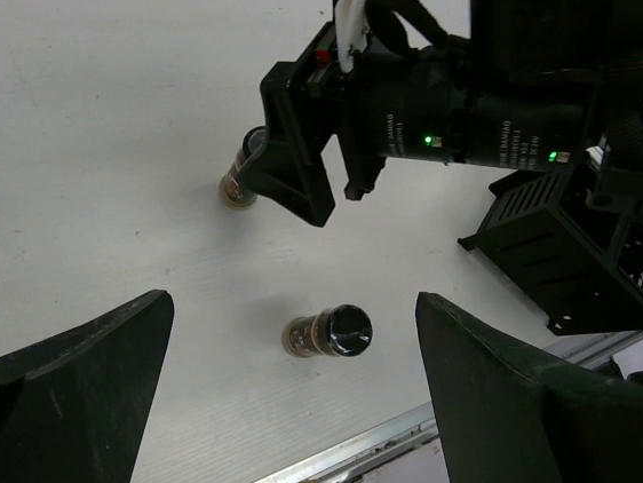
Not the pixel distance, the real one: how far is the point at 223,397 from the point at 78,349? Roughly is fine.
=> Best guess: 33 cm.
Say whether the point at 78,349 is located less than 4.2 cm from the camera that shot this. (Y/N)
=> N
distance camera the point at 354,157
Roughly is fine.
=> Somewhere near 25 cm.
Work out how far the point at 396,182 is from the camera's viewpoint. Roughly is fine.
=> Roughly 54 cm from the viewpoint.
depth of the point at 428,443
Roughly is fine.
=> Roughly 47 cm from the viewpoint.
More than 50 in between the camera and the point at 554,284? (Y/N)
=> N
